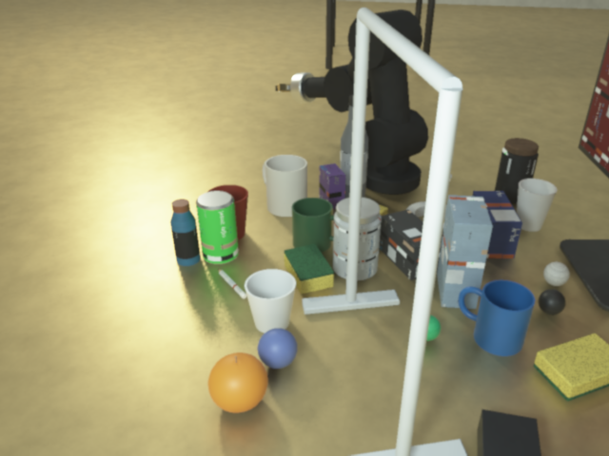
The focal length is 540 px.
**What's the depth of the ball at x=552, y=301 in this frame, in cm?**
About 85.0cm.

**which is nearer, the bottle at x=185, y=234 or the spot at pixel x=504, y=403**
The spot at pixel x=504, y=403.

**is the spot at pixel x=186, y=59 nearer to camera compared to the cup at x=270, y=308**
No.

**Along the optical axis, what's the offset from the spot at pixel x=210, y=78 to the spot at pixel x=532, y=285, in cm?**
About -109.1cm.

